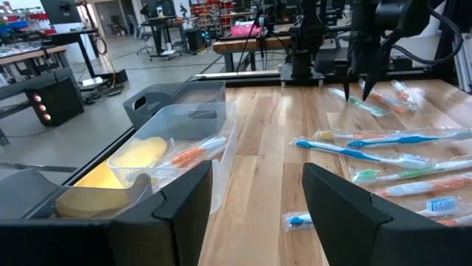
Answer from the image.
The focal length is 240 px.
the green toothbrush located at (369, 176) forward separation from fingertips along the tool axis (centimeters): 18.6
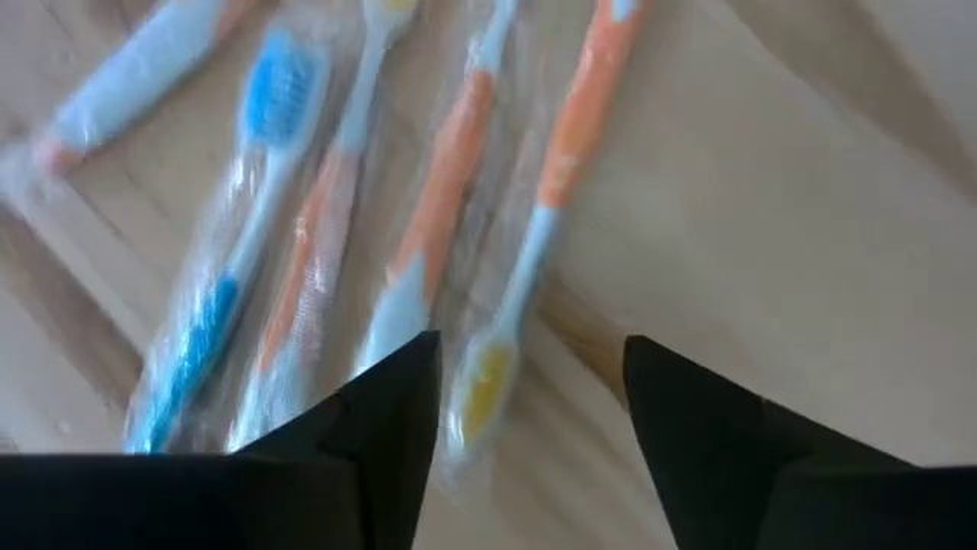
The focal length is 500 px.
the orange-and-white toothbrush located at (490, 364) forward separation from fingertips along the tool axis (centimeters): 1.8
